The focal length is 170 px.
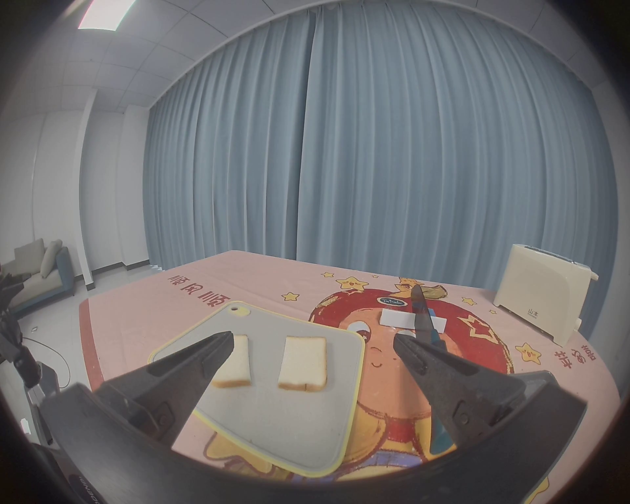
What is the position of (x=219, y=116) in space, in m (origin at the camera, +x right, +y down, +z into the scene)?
(-0.853, -1.216, 1.143)

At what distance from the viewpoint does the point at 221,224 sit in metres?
1.394

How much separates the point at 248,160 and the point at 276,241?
2.101 ft

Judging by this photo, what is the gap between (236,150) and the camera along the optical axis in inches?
46.13

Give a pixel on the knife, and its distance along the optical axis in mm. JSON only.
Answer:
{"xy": [421, 316], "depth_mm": 218}

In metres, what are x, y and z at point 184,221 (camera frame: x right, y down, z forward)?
(-1.442, -0.335, 1.596)

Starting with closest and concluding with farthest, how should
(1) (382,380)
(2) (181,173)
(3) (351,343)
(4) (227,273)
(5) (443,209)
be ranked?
(1) (382,380) → (3) (351,343) → (4) (227,273) → (5) (443,209) → (2) (181,173)

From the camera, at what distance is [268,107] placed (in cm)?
98.0

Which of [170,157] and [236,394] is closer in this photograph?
[236,394]

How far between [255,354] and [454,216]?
1.069 m

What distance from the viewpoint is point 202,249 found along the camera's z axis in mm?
1563

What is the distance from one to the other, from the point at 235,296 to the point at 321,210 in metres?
0.806

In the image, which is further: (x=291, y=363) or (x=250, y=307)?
(x=250, y=307)

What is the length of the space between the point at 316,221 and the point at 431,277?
768mm

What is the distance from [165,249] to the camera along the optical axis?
192.3 cm

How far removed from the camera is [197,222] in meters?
1.513

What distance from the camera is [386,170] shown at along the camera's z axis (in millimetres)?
838

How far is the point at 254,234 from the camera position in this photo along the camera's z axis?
4.169ft
